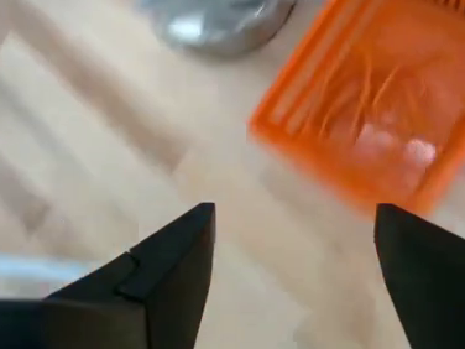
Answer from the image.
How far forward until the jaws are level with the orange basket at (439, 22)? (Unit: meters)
about 0.185 meters
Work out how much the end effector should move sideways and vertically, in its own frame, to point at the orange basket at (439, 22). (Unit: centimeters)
11.1 centimeters to the right, 4.2 centimeters up
